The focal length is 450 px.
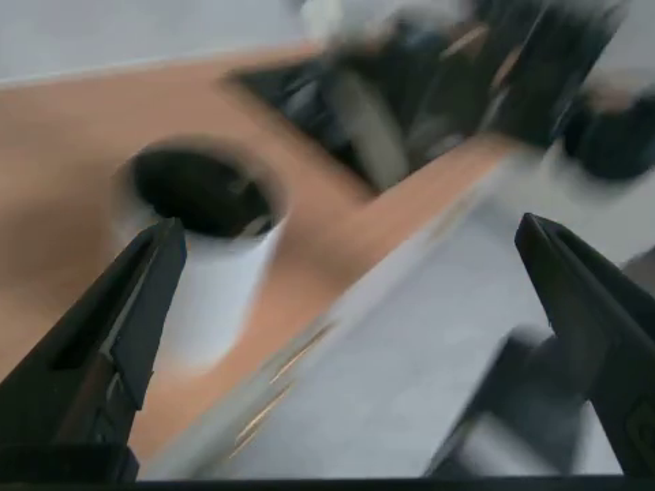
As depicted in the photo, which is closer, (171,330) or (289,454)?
(171,330)

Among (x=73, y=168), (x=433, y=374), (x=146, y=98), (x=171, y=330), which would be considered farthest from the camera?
(x=433, y=374)

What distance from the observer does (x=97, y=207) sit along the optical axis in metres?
0.588

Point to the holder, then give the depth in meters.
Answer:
[199, 246], 0.340 meters

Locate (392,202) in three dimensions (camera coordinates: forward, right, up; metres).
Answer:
(0.877, 0.127, 0.085)

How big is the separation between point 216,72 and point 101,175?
443mm

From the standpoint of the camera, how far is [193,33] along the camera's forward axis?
3.119 ft

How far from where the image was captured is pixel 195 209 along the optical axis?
39.3 centimetres

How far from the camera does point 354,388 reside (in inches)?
59.62

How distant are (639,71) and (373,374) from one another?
1.567 m

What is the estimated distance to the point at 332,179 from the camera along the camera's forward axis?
2.798 feet

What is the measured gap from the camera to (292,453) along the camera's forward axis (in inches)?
50.74

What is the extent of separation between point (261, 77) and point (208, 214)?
73.5cm

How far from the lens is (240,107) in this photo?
0.905m

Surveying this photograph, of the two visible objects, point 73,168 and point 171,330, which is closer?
point 171,330

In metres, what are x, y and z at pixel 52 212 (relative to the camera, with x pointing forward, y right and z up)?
(0.555, -0.351, 0.043)

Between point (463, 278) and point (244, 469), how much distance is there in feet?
4.524

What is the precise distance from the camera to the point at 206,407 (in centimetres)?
46.6
